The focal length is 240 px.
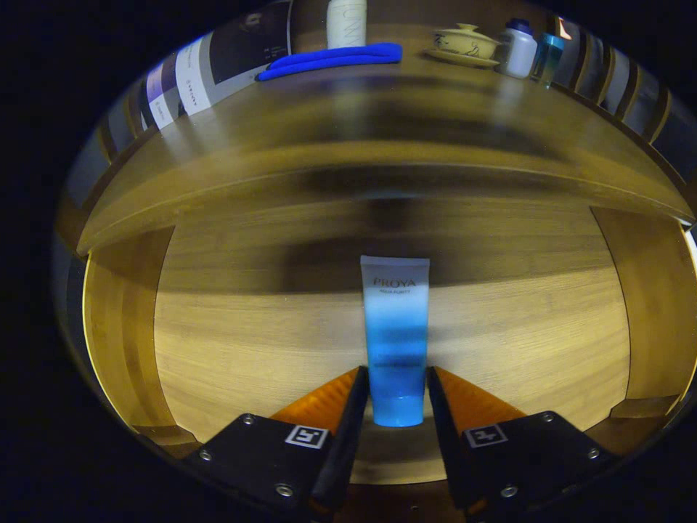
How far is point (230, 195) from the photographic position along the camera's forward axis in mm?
208

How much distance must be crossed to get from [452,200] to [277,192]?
0.154 m

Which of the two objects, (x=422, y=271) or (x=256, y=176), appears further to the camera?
(x=256, y=176)

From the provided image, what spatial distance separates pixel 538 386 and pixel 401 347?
118mm

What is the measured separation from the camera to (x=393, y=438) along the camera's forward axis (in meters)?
0.117

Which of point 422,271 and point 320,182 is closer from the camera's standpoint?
point 422,271

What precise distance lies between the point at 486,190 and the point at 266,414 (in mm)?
284

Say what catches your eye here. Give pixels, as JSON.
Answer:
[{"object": "wooden countertop", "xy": [390, 123]}, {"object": "saucer", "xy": [458, 58]}, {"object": "teal bottle", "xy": [547, 57]}, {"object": "blue cap", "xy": [518, 25]}, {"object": "pale cup", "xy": [346, 22]}, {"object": "wooden drawer", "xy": [122, 319]}]

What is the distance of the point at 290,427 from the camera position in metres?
0.070

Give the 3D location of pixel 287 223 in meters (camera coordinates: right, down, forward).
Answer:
(-0.051, -0.036, 0.189)

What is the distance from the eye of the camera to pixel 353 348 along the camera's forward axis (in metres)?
0.147

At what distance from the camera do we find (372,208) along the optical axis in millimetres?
186

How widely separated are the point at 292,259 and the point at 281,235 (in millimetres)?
27

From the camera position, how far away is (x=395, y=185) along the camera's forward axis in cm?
19.3

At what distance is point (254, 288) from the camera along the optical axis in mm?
171

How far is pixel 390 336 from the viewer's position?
133mm

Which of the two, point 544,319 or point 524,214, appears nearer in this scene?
point 544,319

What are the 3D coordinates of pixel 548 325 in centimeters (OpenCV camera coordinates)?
(14.9, 5.6, 12.7)
